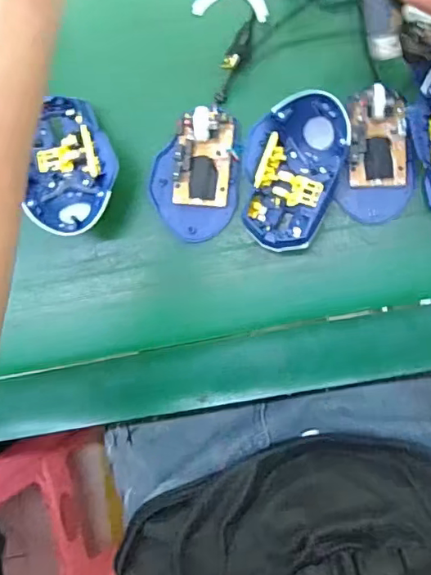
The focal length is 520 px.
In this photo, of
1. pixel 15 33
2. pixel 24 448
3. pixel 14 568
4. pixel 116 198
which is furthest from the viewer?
pixel 14 568

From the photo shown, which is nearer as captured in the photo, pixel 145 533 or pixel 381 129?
pixel 381 129

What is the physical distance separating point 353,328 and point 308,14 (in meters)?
0.265

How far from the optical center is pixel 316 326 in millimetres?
420

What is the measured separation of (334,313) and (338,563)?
0.178m

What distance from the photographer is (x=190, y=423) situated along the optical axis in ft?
1.728

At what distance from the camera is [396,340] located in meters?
0.408

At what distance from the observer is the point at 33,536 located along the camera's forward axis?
123.8cm

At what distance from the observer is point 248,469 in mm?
459

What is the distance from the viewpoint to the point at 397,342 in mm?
408

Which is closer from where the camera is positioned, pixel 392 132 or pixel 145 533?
pixel 392 132

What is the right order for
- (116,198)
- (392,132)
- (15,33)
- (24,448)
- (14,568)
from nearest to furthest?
(15,33)
(392,132)
(116,198)
(24,448)
(14,568)

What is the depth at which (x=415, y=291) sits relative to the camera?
0.406 m

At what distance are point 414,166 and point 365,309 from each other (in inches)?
4.77

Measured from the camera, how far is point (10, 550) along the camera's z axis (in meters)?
1.208

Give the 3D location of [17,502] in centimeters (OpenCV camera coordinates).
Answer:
(-42.3, 46.4, 124.0)

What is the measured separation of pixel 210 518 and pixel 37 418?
0.166 meters

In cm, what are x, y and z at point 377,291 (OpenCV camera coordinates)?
(13.2, 0.3, 41.3)

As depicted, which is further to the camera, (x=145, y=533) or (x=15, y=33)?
(x=145, y=533)

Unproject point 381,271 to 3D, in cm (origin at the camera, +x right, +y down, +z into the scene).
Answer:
(13.5, -1.4, 41.2)

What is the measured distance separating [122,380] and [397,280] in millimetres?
237

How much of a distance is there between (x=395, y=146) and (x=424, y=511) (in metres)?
0.287

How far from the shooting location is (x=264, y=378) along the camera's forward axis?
1.369 ft
